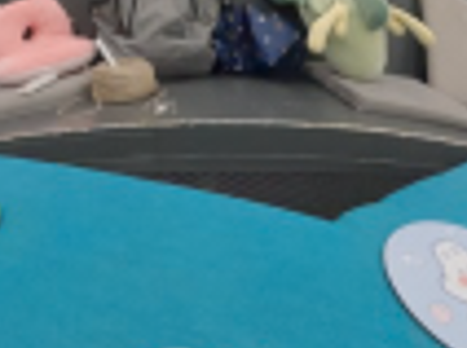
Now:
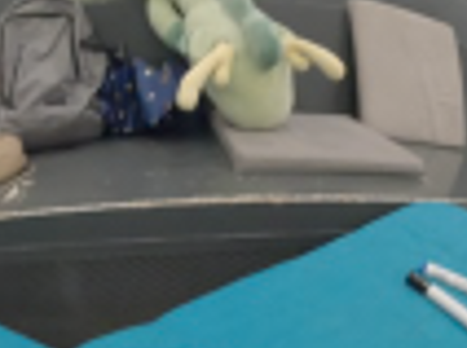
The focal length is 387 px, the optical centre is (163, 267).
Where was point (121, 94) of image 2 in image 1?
[235, 35]
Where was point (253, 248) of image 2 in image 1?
[383, 173]
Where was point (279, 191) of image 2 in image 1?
[401, 128]
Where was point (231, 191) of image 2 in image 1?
[366, 123]
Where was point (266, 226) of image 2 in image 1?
[394, 155]
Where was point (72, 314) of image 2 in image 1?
hidden
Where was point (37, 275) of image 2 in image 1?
[194, 185]
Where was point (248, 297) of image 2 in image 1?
[433, 192]
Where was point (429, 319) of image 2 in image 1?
out of view
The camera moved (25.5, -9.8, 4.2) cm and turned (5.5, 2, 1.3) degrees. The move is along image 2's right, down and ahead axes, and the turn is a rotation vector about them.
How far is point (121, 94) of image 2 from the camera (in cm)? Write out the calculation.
Match in image 1: (235, 35)
Lens distortion: too large to triangulate
Estimated depth ≈ 91.6 cm
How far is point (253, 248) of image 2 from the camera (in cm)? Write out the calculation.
Match in image 1: (383, 173)
Lens distortion: too large to triangulate
Estimated depth ≈ 64.9 cm
